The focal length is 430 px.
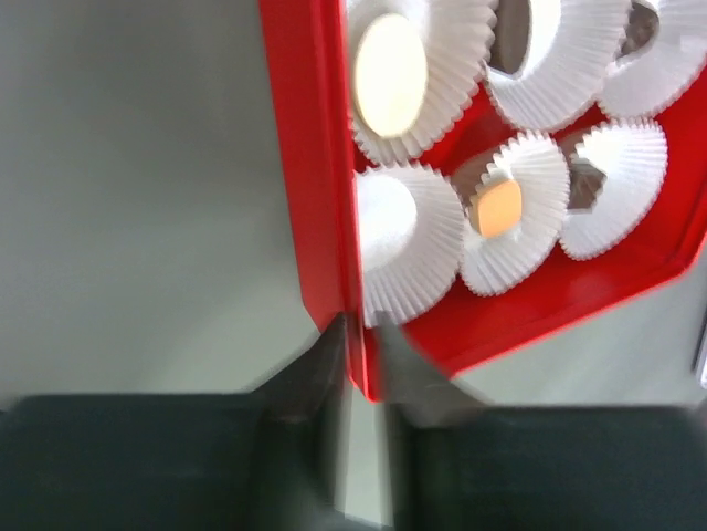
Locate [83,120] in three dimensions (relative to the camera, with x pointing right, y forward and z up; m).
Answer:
(-0.089, 0.138, 0.047)

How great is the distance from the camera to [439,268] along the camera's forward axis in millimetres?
191

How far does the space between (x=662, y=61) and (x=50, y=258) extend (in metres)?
0.28

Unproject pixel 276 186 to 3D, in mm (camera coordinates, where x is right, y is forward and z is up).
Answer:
(-34, 176, 33)

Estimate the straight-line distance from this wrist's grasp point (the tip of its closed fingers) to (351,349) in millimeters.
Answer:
10

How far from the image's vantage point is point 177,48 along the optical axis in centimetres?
13.9

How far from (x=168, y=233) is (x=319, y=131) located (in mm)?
83

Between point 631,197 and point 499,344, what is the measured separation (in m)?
0.12

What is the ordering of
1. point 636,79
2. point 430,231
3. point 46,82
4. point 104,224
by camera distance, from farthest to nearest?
point 636,79
point 430,231
point 104,224
point 46,82

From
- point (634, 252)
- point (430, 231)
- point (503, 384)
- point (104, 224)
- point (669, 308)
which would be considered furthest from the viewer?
point (669, 308)

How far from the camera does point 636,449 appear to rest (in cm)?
3.1

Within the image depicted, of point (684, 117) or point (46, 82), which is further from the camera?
point (684, 117)

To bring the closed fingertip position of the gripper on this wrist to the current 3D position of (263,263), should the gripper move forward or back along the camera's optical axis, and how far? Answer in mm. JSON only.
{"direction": "forward", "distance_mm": 42}

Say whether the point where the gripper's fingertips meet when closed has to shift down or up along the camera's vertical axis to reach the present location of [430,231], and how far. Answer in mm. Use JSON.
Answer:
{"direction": "up", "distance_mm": 34}

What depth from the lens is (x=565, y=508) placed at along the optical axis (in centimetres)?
2.9

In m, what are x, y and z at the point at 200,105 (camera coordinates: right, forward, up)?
(-0.056, 0.150, 0.056)

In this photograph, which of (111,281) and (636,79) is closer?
(111,281)

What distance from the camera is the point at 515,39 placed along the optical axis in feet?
0.55

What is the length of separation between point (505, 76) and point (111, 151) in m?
0.15

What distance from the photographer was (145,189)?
156 millimetres

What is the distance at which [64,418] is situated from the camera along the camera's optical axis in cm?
3.4

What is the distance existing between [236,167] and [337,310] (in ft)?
0.22

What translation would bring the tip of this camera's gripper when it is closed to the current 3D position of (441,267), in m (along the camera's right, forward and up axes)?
(0.035, 0.041, 0.019)

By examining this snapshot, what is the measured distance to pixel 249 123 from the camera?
6.29 inches

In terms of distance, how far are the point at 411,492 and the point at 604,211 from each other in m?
0.22

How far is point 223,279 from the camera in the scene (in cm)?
18.6

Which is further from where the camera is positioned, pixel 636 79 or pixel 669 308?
pixel 669 308
